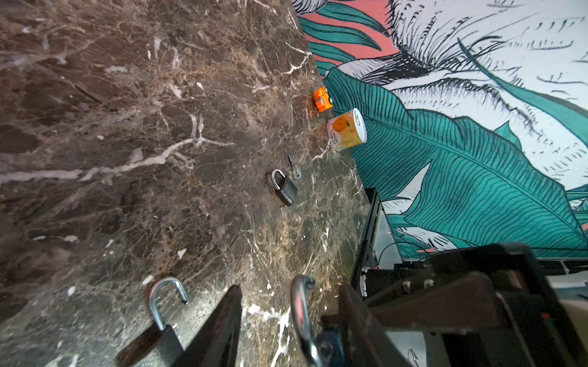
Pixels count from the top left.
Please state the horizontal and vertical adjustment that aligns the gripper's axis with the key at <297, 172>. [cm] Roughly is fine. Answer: 2cm to the right, 5cm down
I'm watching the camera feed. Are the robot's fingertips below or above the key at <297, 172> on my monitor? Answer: below
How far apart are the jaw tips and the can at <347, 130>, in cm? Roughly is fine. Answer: 40cm
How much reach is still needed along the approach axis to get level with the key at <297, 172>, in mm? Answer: 236mm
